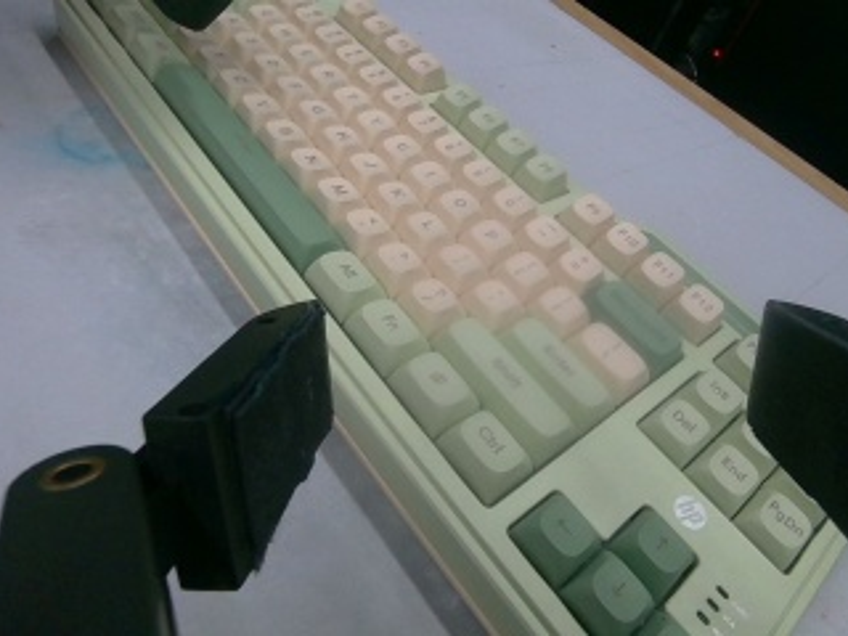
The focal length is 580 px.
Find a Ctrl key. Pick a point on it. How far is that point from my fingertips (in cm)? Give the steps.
Where the fingertips would meet: at (539, 351), depth: about 11.2 cm
Ctrl key: at (488, 459), depth: about 15.1 cm
Ahead = object depth - fingertip depth = 15.1 - 11.2 = 3.9 cm
Right of the fingertips: about -1.0 cm
Down from the fingertips: about 3.1 cm
Straight-line distance = sqrt(ahead^2 + right^2 + down^2) = sqrt(3.9^2 + (-1.0)^2 + 3.1^2) = 5.1 cm
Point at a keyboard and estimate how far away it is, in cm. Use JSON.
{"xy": [544, 348], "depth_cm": 18.2}
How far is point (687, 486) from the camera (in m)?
0.170
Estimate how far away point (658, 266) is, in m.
0.217
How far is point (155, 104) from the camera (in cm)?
21.9
